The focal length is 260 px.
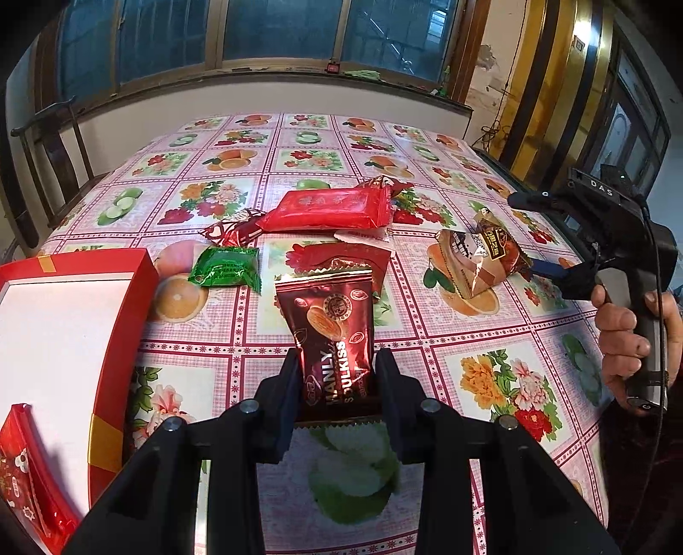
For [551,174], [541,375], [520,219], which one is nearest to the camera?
[541,375]

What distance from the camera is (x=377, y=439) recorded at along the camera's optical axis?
0.124m

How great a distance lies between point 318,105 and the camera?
1.045 meters

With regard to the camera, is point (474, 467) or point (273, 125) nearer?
point (474, 467)

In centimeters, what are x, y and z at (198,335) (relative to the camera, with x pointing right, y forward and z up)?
(-9.1, 14.9, -3.1)

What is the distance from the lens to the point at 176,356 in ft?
0.447

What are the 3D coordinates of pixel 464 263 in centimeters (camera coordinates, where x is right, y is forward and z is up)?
(10.9, 21.3, 2.1)

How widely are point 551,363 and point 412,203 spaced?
239 millimetres

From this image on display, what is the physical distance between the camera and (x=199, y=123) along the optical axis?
0.469 metres

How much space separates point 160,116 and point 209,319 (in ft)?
4.660

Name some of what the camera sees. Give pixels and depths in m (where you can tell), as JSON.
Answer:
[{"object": "green packet", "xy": [224, 267], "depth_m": 0.170}, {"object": "long red packet", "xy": [329, 209], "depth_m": 0.218}, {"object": "open red box", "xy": [124, 325], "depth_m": 0.110}, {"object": "dark chair", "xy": [51, 141]}, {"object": "fruit-print tablecloth", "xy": [491, 384], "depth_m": 0.154}]

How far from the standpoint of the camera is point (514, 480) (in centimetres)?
4.1

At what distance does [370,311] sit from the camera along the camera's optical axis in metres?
0.117

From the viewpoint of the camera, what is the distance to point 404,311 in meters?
0.189

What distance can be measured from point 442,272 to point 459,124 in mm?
1425

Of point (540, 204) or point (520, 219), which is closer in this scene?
point (540, 204)

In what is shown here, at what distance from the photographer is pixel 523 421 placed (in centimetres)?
13.3

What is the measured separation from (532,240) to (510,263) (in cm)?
16.9
